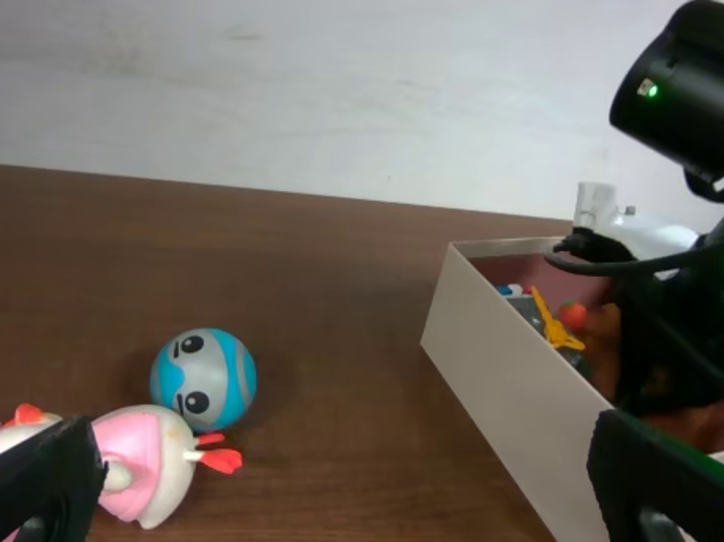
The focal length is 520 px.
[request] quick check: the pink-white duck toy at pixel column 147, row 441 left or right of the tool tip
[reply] left
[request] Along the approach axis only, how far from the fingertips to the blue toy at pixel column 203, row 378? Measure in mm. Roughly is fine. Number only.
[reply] 144
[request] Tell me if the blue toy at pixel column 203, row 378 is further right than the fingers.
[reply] No.
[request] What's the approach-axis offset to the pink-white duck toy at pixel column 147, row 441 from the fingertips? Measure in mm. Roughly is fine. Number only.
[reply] 102
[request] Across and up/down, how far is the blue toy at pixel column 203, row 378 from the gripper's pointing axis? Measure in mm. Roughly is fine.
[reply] 78 to the left, 104 down
